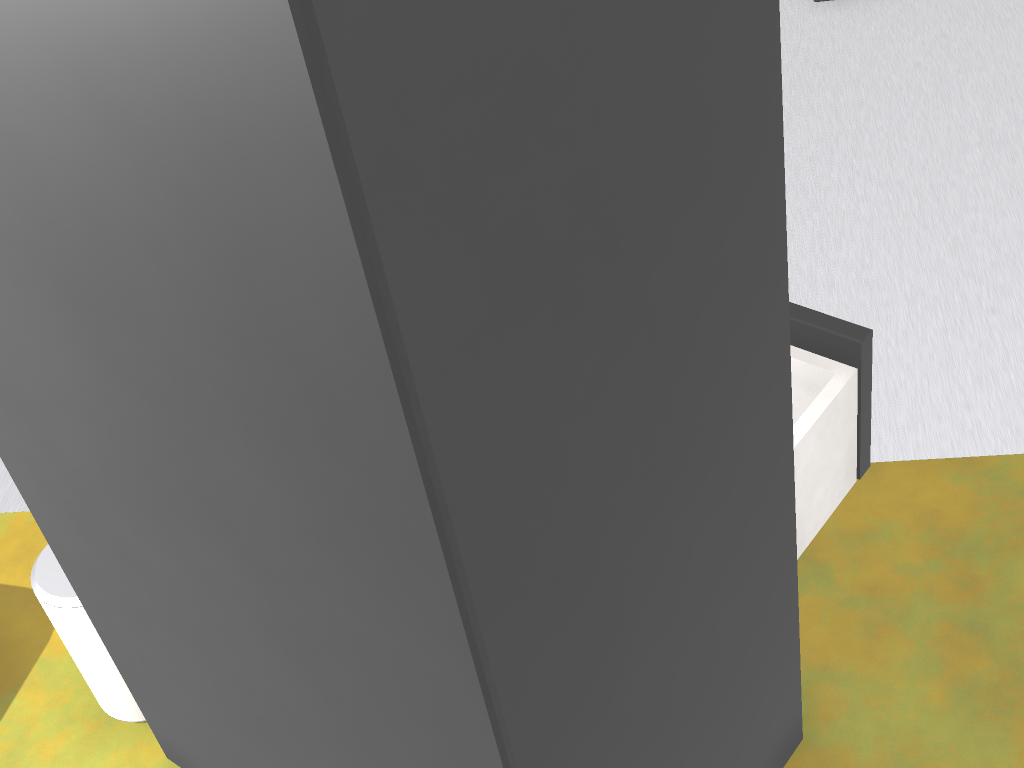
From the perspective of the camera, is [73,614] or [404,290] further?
[73,614]

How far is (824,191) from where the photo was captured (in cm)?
244.6

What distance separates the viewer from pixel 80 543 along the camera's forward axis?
722mm

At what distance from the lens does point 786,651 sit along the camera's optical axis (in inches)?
30.03

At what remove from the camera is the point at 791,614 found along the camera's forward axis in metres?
0.75

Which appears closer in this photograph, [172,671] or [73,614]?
[172,671]

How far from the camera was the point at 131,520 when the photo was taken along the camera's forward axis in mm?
651

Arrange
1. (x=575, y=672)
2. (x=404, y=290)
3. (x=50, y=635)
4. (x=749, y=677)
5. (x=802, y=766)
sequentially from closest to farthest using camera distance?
(x=404, y=290)
(x=575, y=672)
(x=749, y=677)
(x=802, y=766)
(x=50, y=635)

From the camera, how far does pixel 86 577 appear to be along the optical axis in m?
0.75

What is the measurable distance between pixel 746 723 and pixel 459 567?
1.055 feet

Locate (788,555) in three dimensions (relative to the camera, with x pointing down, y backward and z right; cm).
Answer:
(8.4, -71.8, 13.5)

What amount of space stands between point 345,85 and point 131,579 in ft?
1.34

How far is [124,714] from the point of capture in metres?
0.91

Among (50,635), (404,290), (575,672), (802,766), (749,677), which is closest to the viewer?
(404,290)

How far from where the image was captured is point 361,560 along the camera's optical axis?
520 mm

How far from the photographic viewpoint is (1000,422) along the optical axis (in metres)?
2.01

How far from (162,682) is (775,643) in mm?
326

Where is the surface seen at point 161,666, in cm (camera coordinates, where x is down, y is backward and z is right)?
(14.8, -77.1, -18.4)

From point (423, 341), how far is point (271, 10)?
0.11 m

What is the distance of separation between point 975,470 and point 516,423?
574 mm

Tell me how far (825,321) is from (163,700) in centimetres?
41.4

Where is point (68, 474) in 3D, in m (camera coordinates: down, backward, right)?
(0.041, -0.666, -0.201)
